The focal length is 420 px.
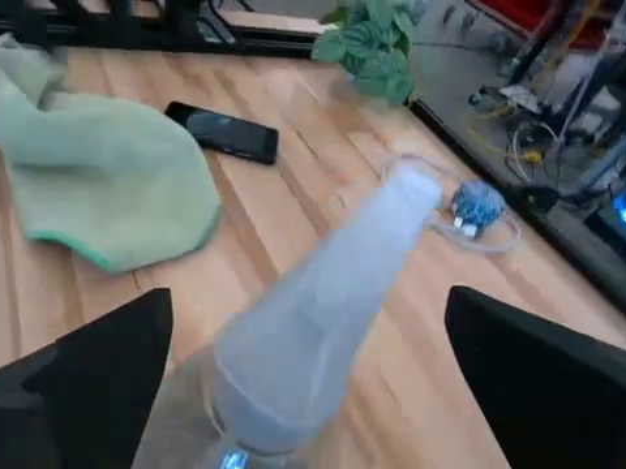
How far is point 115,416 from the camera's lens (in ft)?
0.231

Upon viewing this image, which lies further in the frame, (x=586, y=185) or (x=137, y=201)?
(x=586, y=185)

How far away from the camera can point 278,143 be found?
1.825 feet

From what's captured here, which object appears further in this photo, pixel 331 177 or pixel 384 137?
pixel 384 137

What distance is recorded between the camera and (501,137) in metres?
2.949

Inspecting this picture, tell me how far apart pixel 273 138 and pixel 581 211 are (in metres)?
2.587

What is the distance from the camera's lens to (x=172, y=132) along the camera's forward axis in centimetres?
42.9

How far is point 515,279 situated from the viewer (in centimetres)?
53.3

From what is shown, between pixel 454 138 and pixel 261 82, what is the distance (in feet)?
1.096

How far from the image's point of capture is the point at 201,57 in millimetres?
670

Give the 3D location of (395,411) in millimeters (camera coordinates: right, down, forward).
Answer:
(68, 146, 354)

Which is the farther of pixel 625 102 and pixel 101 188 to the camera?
pixel 625 102

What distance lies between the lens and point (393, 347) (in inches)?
15.69

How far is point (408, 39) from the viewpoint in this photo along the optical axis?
73.8 centimetres

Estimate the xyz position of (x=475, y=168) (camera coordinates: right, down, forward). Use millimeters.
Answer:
(256, -105, 693)

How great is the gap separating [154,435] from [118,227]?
19.4 centimetres

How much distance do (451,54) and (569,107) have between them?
125.7 cm
